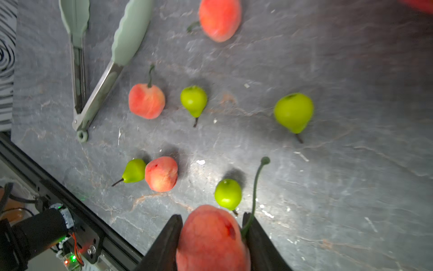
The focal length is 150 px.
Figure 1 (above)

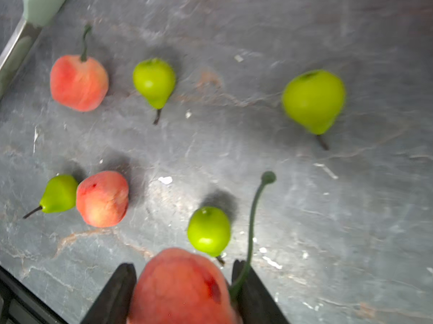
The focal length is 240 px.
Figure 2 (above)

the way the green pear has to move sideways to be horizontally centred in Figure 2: right.
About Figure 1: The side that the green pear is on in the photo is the left.
